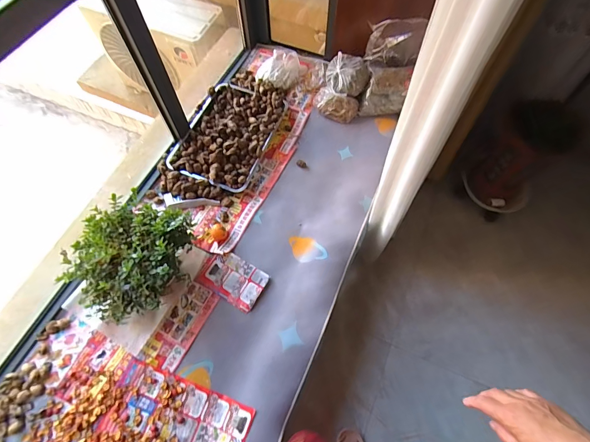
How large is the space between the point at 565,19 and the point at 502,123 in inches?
14.90

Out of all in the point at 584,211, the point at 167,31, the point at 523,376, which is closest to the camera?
the point at 523,376

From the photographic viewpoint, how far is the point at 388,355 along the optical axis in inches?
51.05

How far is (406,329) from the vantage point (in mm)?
1339

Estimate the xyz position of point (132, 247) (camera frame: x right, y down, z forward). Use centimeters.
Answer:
(-49.5, 8.0, 99.3)

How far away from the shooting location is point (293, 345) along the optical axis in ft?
3.350

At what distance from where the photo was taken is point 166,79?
116.6cm

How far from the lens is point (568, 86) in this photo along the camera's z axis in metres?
1.306

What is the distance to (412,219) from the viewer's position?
1.478m

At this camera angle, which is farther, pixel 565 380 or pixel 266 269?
pixel 565 380

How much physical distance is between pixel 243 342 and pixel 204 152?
0.755 m

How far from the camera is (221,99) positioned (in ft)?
4.824

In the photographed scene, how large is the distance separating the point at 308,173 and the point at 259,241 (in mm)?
367

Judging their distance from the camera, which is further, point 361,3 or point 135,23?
point 361,3

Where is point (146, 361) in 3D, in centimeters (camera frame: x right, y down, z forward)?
(-45.9, 43.7, 101.3)

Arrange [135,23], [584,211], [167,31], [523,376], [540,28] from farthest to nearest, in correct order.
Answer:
[167,31], [584,211], [523,376], [540,28], [135,23]

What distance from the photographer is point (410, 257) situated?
1453mm

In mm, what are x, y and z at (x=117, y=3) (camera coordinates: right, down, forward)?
(-479, -590, 884)

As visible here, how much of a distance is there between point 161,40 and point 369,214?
1.782 metres

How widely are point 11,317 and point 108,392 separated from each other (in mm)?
431

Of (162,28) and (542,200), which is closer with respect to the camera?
(542,200)

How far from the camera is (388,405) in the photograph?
48.26 inches

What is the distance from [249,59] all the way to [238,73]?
10.9 cm
